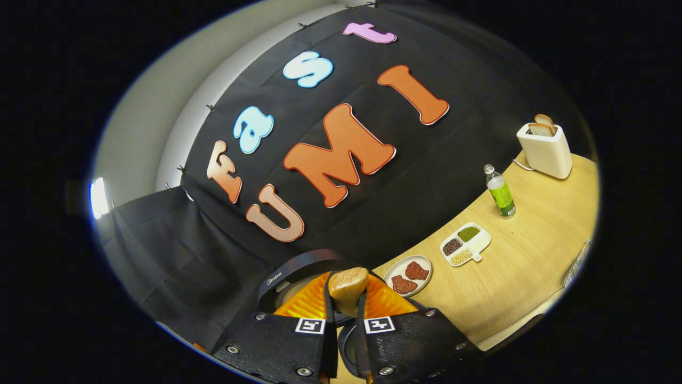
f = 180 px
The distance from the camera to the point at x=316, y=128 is 594 mm.
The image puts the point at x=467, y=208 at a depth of 561 mm.
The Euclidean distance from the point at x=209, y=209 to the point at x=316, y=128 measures 911 mm.
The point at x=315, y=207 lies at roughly 719 mm from the camera.
